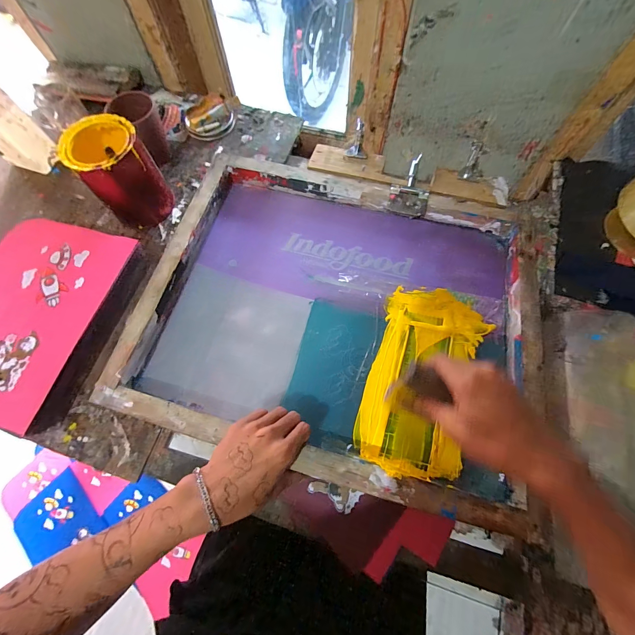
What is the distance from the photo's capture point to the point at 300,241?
529 mm

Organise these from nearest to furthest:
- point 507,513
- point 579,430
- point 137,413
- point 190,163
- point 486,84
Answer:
point 507,513 → point 137,413 → point 579,430 → point 486,84 → point 190,163

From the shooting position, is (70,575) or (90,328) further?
(90,328)

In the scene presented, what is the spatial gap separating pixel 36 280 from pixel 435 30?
705 mm

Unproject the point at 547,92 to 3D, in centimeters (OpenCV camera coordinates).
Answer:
(36.1, -35.2, 48.7)

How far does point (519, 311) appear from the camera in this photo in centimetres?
42.9

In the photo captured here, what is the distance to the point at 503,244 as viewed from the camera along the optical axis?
1.670ft

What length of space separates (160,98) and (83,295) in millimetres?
450

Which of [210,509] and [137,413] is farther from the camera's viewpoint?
[137,413]

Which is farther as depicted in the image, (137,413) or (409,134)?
(409,134)

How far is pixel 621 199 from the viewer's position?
484 mm

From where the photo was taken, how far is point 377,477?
1.144 feet

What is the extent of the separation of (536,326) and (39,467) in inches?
51.61

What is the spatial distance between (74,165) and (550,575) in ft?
2.652

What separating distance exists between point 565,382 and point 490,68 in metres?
0.478

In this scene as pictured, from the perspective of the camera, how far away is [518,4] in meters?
0.413

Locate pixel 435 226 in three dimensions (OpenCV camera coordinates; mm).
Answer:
(200, -154, 527)

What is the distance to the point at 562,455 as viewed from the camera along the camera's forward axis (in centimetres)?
24.4

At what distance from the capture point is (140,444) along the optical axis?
1.427ft

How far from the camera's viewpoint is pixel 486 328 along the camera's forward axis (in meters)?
0.454

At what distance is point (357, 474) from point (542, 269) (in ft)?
1.454

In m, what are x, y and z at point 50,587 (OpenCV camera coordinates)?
(-0.222, 0.224, 0.258)

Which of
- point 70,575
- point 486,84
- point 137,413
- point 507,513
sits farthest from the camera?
point 486,84
